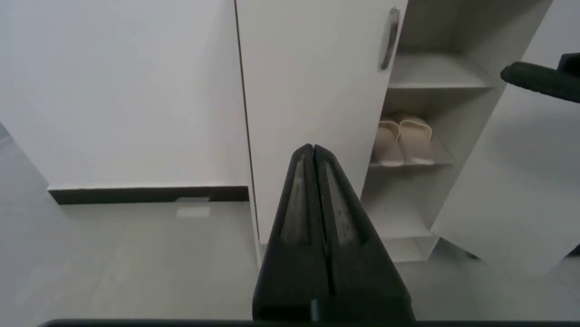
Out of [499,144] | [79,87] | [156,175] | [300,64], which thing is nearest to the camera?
[300,64]

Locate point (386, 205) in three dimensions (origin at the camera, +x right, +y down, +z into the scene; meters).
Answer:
(0.271, 0.105, 0.829)

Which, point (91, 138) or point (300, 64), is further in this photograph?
point (91, 138)

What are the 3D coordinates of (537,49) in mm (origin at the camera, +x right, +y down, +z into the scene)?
(394, -189, 463)

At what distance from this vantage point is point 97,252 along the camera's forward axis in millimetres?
850

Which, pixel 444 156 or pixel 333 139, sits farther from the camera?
pixel 444 156

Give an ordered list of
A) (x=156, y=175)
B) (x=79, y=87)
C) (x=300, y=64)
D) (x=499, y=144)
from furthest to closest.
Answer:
(x=156, y=175), (x=79, y=87), (x=499, y=144), (x=300, y=64)

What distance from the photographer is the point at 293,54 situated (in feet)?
1.45

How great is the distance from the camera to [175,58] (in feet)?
2.26

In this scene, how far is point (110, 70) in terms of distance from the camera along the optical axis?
700mm

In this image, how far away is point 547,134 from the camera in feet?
1.70

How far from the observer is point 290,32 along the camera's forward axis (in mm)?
422

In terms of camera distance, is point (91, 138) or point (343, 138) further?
point (91, 138)

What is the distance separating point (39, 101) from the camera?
0.74 metres

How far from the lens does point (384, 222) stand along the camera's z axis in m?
0.79

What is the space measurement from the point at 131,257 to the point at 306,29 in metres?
0.78

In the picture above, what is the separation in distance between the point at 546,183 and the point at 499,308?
1.289 feet

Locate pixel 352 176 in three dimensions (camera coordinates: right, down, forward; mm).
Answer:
(128, 17, 604)

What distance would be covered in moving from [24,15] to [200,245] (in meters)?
0.68

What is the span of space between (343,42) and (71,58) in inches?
25.25

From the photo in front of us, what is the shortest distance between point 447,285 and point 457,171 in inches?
13.88

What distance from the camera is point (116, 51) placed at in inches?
26.45

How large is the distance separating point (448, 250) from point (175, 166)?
0.86 m
